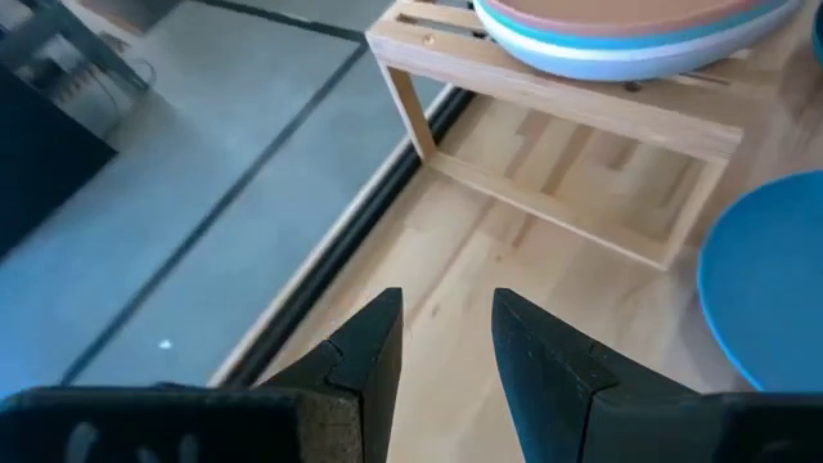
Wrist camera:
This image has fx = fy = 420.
To line up with the blue plate at pixel [761, 256], the gripper must shift right.
Along the tool axis, the blue plate at pixel [761, 256] sits beyond the tool tip by 18.7 cm.
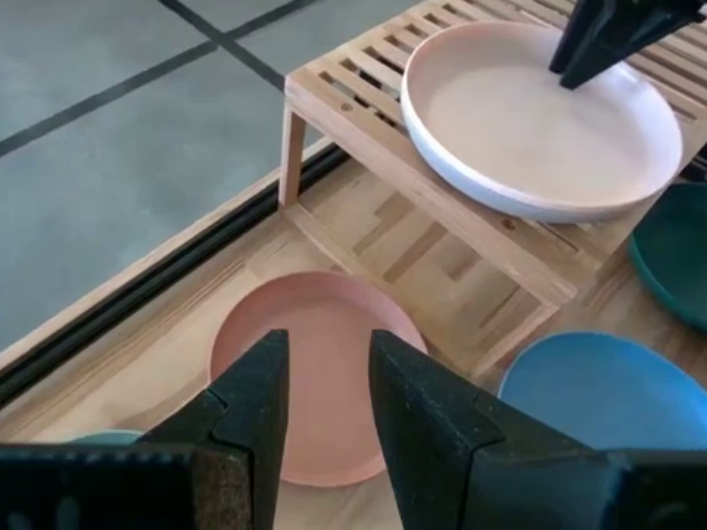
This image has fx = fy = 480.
To line up with the blue plate at pixel [588, 382], the gripper must shift right.
Along the tool axis, the blue plate at pixel [588, 382] sits beyond the tool tip by 26.7 cm.
